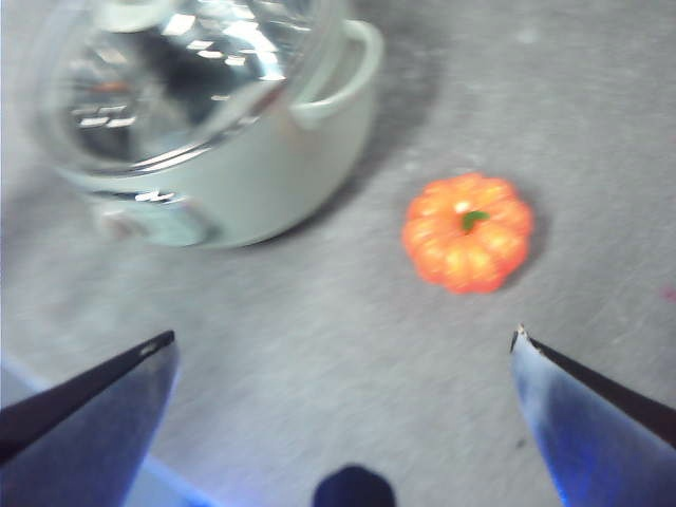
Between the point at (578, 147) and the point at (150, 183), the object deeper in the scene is the point at (578, 147).
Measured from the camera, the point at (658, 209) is 0.325 m away.
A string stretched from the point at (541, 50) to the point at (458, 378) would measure 0.280 m.
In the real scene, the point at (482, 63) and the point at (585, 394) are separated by 0.390 m, point to point.
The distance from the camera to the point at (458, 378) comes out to 0.321 m.
